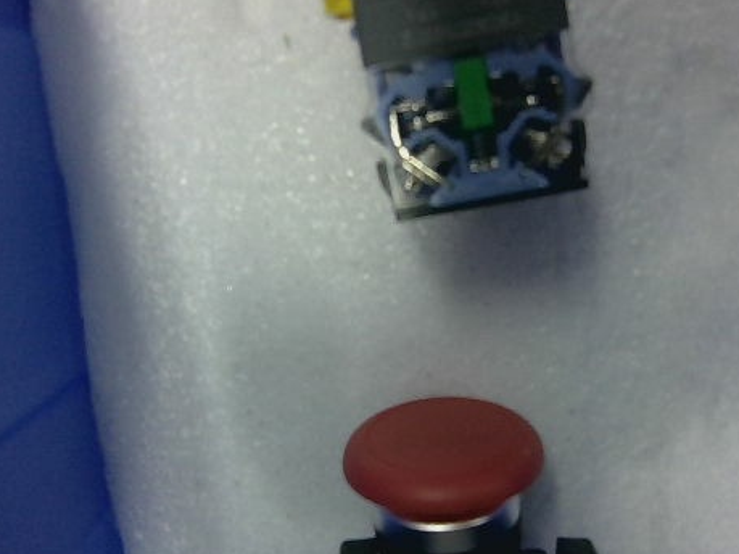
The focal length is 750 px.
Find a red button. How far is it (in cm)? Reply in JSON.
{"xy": [432, 459], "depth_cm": 13.9}
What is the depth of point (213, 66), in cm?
14.8
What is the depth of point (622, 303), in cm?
16.0
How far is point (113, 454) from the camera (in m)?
0.170
